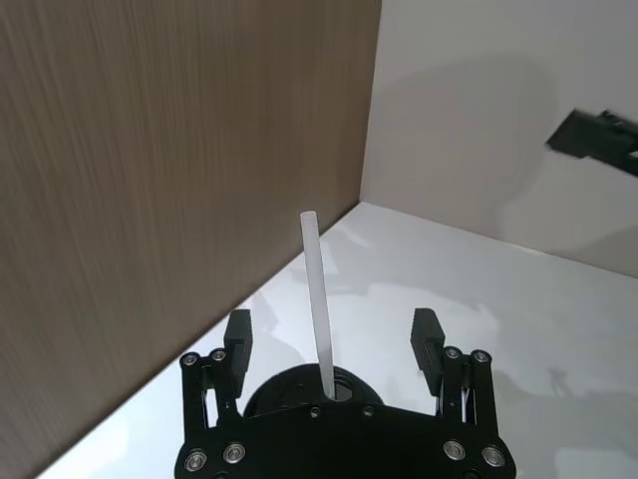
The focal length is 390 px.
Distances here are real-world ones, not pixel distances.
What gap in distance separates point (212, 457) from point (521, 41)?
586 millimetres

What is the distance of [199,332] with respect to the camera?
413 mm

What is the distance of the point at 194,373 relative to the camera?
0.142 m

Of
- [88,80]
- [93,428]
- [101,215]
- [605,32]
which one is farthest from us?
[605,32]

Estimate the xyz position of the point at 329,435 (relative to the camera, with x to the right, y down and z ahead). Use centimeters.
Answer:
(0.3, 5.8, 11.6)

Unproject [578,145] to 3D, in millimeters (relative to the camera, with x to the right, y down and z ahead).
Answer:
(120, -44, 179)

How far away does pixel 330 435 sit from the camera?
0.116 meters

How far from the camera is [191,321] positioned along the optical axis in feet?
1.298

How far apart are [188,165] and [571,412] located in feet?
1.345

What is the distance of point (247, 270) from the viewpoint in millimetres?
461

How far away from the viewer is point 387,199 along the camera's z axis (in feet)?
2.302

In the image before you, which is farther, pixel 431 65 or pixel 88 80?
pixel 431 65

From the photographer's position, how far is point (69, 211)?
246 millimetres

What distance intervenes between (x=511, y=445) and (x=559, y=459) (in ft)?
0.125

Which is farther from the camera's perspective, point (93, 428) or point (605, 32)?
point (605, 32)

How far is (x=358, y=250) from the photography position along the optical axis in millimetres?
578

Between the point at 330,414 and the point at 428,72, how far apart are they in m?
0.565
